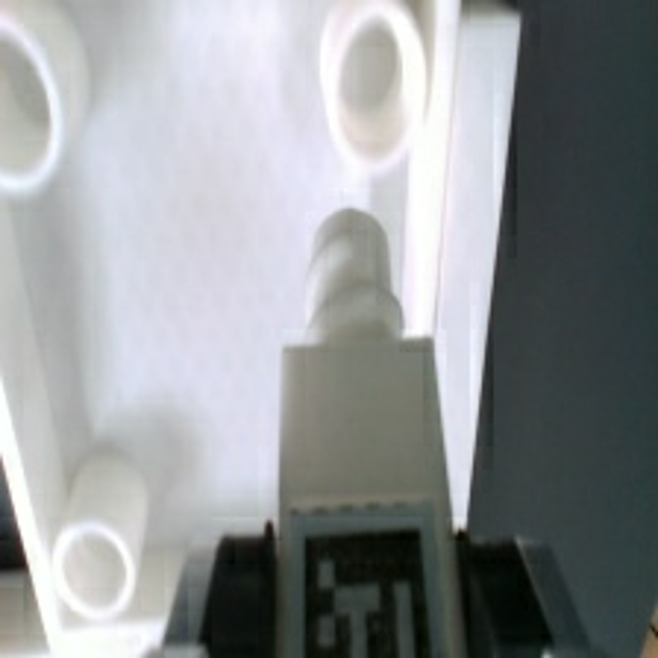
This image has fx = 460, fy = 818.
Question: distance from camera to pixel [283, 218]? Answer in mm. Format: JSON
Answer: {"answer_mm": 184}

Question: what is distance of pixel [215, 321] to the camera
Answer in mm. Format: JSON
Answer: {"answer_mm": 192}

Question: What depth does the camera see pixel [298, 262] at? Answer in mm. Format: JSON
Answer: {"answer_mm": 190}

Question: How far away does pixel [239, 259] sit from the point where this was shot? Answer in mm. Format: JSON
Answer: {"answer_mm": 187}

